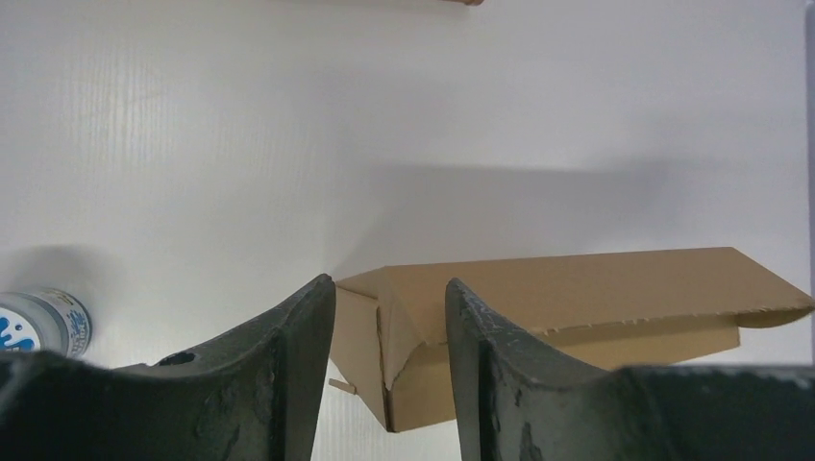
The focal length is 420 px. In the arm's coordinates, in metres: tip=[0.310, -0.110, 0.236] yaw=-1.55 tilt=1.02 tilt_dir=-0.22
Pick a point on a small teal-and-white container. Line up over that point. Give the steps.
Small teal-and-white container: at (43, 316)
Going straight down, the gripper lands at: (306, 273)
Error right in the picture ≈ -0.163 m
Error up in the picture ≈ -0.027 m
Picture right, in the arm's axes = (cos(yaw), sin(yaw)) = (cos(-1.55), sin(-1.55)) = (0.021, -1.000)
Picture up, in the arm's axes = (-sin(yaw), cos(yaw)) = (1.000, 0.021)
Move = error right × picture right + error up × picture up = -0.163 × (0.021, -1.000) + (-0.027) × (1.000, 0.021) = (-0.030, 0.162) m
Goal = tip + move = (0.310, -0.110) + (-0.030, 0.162) = (0.280, 0.052) m
Length of the move = √((-0.030)² + 0.162²) = 0.165 m
Lined up already (within 0.02 m)? 0.165 ≥ 0.02, so no
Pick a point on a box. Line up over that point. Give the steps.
Box: at (643, 306)
Going straight down, the gripper lands at: (306, 273)
Error right in the picture ≈ 0.127 m
Error up in the picture ≈ -0.012 m
Picture right, in the arm's axes = (cos(yaw), sin(yaw)) = (cos(-1.55), sin(-1.55)) = (0.021, -1.000)
Picture up, in the arm's axes = (-sin(yaw), cos(yaw)) = (1.000, 0.021)
Move = error right × picture right + error up × picture up = 0.127 × (0.021, -1.000) + (-0.012) × (1.000, 0.021) = (-0.009, -0.127) m
Goal = tip + move = (0.310, -0.110) + (-0.009, -0.127) = (0.301, -0.237) m
Length of the move = √((-0.009)² + (-0.127)²) = 0.127 m
Lined up already (within 0.02 m)? 0.127 ≥ 0.02, so no
